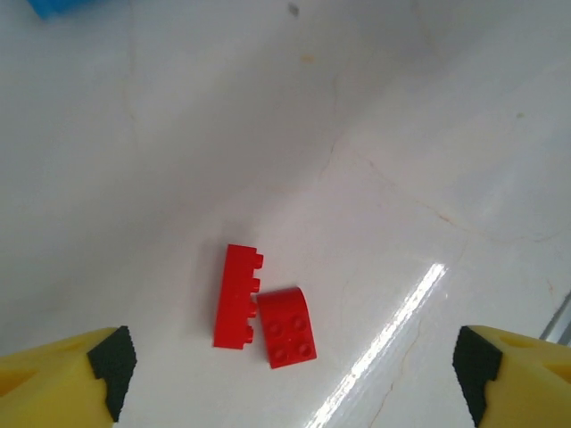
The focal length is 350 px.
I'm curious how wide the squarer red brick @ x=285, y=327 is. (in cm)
Roughly 3.2 cm.
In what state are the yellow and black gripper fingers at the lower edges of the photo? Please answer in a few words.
Open, spread apart
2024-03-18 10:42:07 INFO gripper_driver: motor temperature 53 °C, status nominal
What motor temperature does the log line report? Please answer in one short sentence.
The reported motor temperature is 53 °C.
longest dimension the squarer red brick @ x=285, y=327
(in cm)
I'd guess 5.0 cm.
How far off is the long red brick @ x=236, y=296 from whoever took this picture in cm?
It's about 21.9 cm away.
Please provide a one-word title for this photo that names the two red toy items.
Bricks
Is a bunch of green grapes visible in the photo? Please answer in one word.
No
